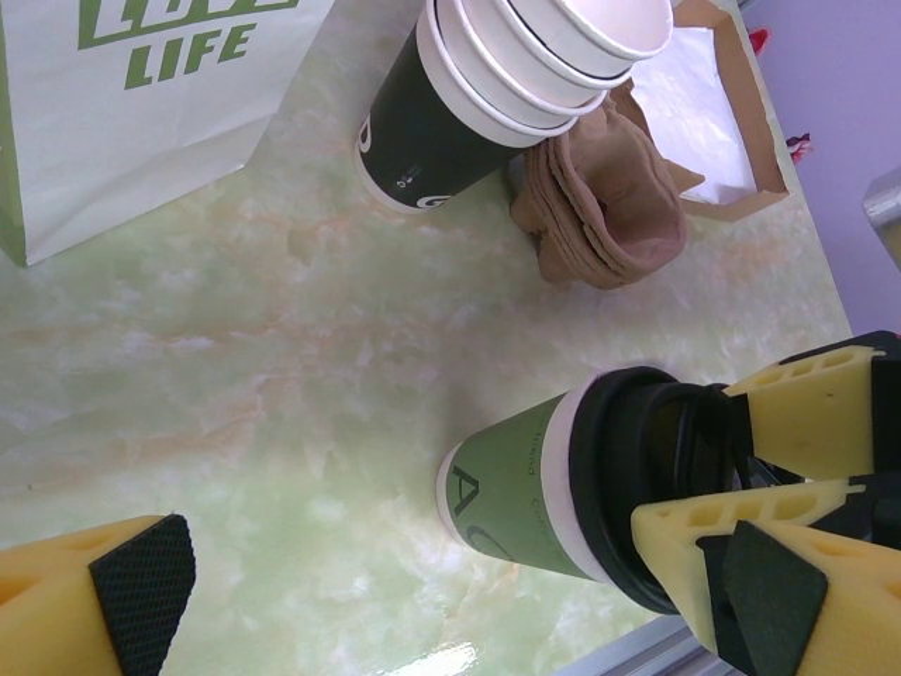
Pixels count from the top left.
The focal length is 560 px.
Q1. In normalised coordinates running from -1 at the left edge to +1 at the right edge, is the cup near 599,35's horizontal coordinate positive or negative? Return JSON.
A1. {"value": "positive"}

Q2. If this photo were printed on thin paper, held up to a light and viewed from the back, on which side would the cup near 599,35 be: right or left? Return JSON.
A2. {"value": "left"}

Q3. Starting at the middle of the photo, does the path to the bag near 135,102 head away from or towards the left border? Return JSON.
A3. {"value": "towards"}

